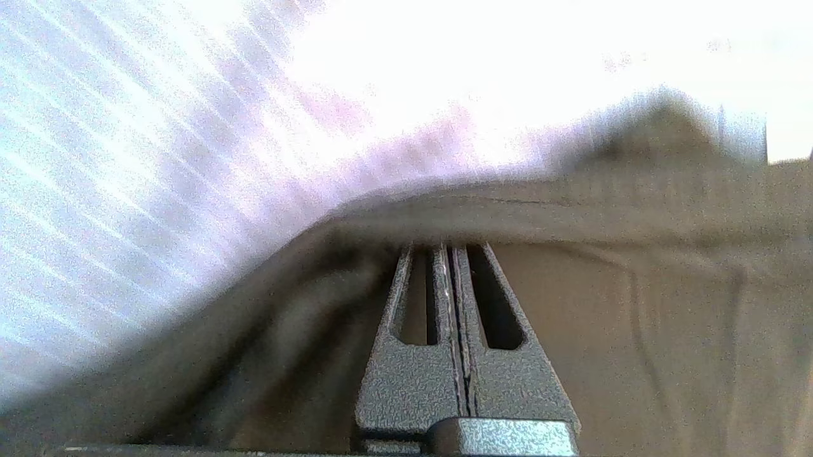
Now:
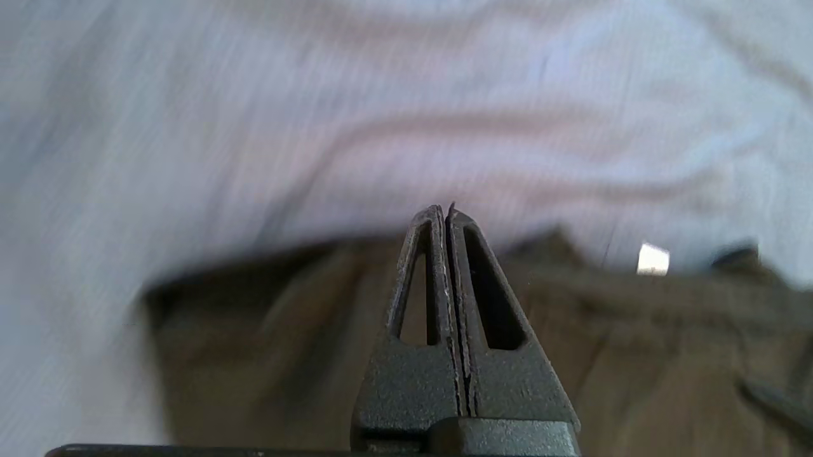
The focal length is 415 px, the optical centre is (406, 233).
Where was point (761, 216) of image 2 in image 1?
out of view
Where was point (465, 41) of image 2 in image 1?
out of view
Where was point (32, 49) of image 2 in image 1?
out of view
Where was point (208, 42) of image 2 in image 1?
out of view
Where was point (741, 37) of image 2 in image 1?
out of view
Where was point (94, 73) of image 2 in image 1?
out of view
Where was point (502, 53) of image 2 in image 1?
out of view
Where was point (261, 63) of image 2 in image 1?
out of view
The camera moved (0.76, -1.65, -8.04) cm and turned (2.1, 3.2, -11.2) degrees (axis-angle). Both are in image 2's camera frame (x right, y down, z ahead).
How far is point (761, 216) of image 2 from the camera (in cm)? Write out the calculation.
In image 1: out of view, so can't triangulate
Depth by eye ~ 32.2 cm
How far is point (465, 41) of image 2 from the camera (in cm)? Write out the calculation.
In image 1: out of view, so can't triangulate
Depth by eye ~ 21.9 cm
